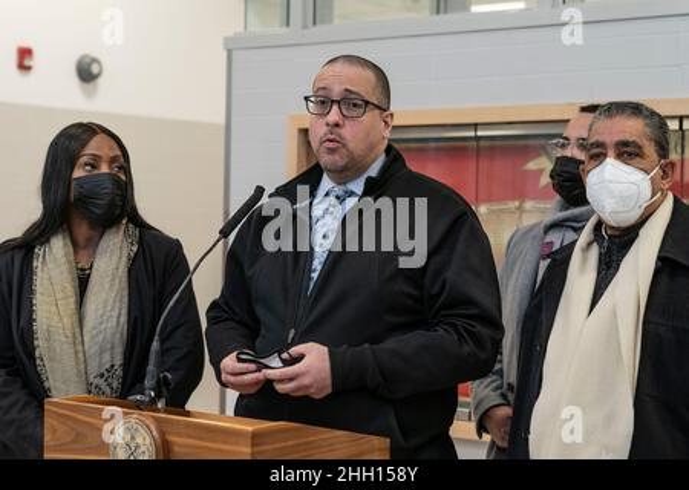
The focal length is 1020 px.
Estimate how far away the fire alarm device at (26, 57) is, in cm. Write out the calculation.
Edge pixels: (25, 45), (25, 72)
Actual span: about 15.5 cm
Apparent span = 72 - 45 = 27 px
Depth = focal length * actual span / apparent span = 1020 * 15.5 / 27 = 585.6 cm
